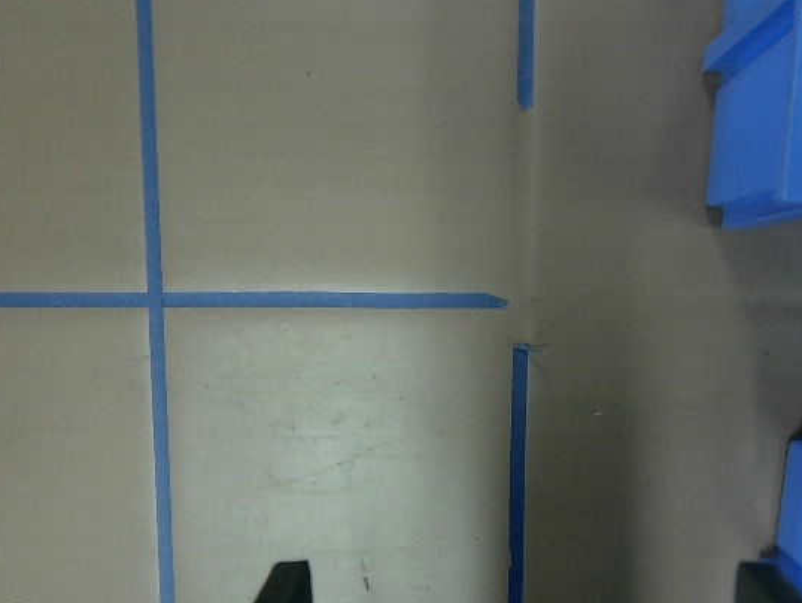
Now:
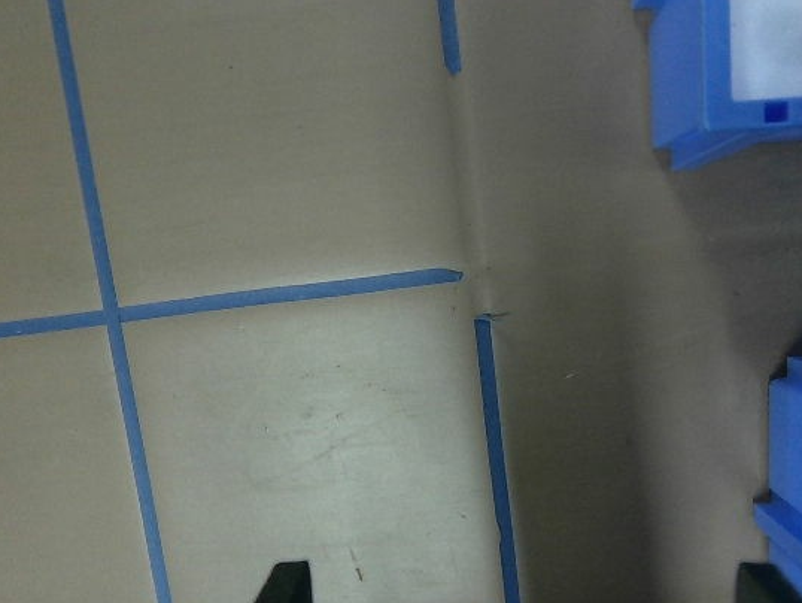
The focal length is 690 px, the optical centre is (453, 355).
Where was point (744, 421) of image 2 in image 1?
[760, 478]
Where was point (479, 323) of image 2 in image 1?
[517, 351]
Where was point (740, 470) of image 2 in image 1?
[750, 525]
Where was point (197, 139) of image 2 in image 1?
[265, 138]
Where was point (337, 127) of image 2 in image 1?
[404, 145]
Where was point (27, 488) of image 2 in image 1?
[43, 460]
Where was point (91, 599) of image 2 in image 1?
[93, 579]
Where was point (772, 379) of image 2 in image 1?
[792, 441]
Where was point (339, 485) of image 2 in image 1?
[358, 494]
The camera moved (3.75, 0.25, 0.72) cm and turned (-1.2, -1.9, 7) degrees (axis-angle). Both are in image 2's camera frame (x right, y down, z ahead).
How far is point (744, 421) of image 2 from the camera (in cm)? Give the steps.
Match in image 1: (760, 478)
Lens distortion: small
With the camera's turn undone = (760, 478) rotated by (1.2, 1.9, -7) degrees = (799, 425)
Disparity in x = 799 - 744 = 55 px
Pixels from centre = 799 - 453 = 346 px
Depth = (focal length * move right - pixels from centre * move ahead) / disparity = (690 * 3.75 - 346 * 0.72) / 55 = (2587.5 - 249.12) / 55 = 2338.38 / 55 = 42.5 cm
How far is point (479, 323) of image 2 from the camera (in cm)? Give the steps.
Match in image 1: (517, 351)
Lens distortion: small
With the camera's turn undone = (517, 351) rotated by (1.2, 1.9, -7) degrees = (538, 327)
Disparity in x = 538 - 479 = 59 px
Pixels from centre = 538 - 453 = 85 px
Depth = (focal length * move right - pixels from centre * move ahead) / disparity = (690 * 3.75 - 85 * 0.72) / 59 = (2587.5 - 61.2) / 59 = 2526.3 / 59 = 42.8 cm
